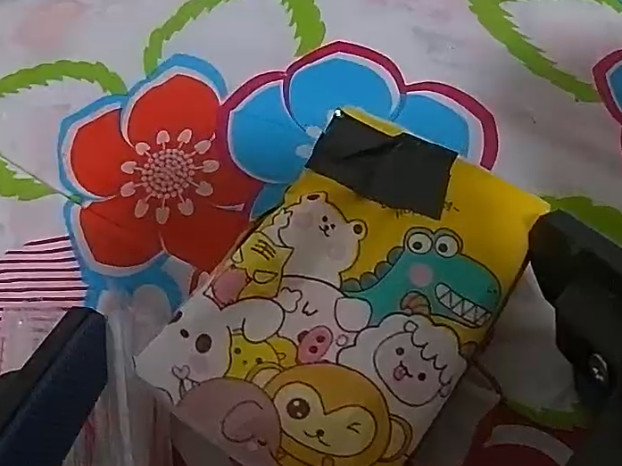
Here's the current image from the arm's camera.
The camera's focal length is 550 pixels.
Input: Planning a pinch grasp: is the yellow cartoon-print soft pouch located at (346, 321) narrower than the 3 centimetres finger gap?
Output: No
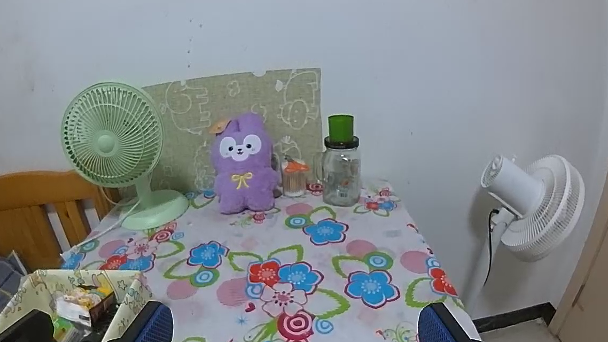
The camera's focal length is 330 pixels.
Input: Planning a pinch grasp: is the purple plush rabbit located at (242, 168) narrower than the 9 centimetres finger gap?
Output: No
